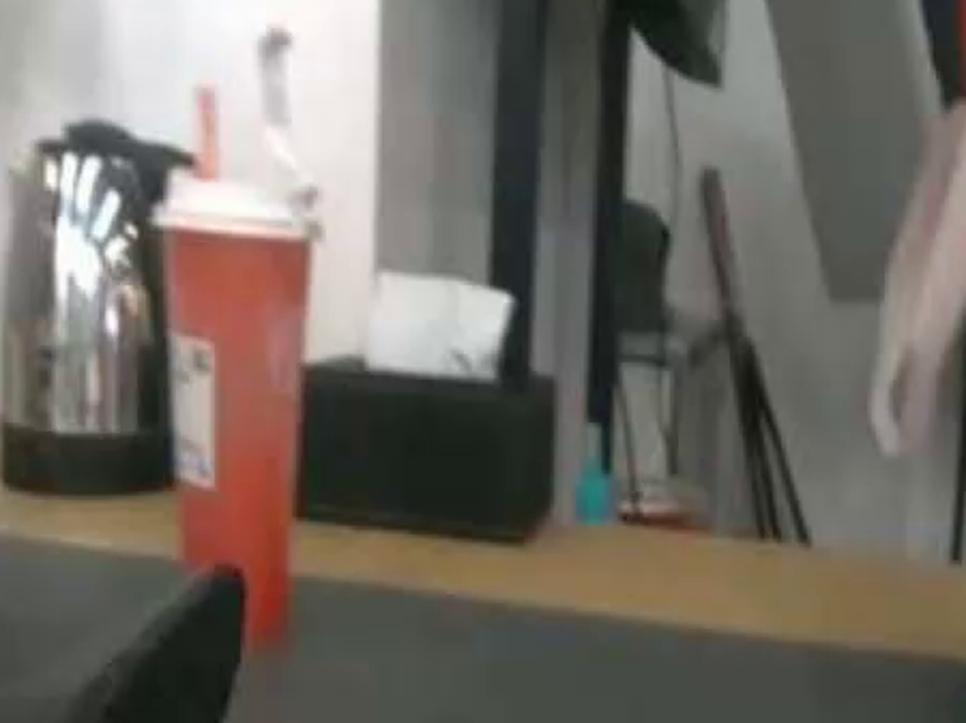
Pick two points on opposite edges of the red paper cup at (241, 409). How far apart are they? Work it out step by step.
Actual size ≈ 6.5 cm
Endpoints: (174, 409), (299, 409)
Size in pixels = 299 − 174 = 125 px
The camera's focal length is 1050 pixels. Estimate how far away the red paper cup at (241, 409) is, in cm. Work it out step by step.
Depth = focal length × actual size ÷ size in pixels = 1050 × 6.5 ÷ 125 = 54.6 cm
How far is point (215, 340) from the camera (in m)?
0.55
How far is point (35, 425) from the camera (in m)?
0.87
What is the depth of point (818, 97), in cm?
199.5
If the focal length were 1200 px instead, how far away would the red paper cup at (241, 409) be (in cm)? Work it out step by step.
Depth = focal length × actual size ÷ size in pixels = 1200 × 6.5 ÷ 125 = 62.4 cm
